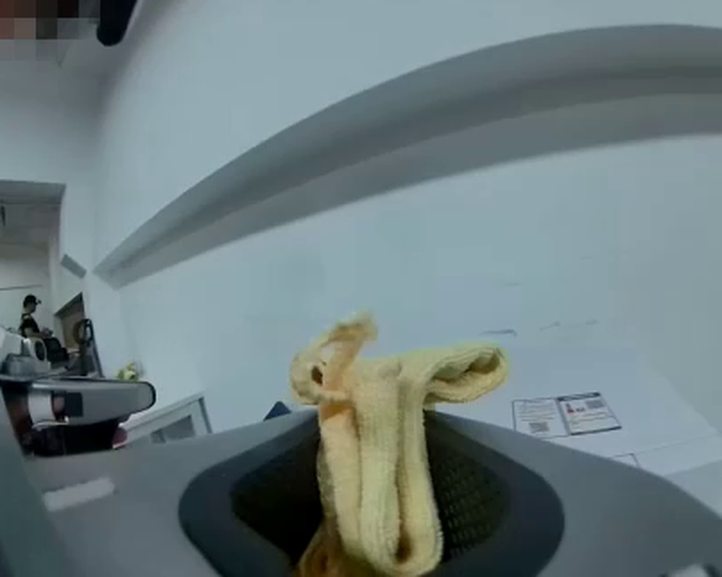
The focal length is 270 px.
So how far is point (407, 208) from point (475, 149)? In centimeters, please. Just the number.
19.8
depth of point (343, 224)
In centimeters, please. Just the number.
67.5
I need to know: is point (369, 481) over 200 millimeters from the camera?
nope
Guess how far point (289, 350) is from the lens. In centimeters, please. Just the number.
80.5
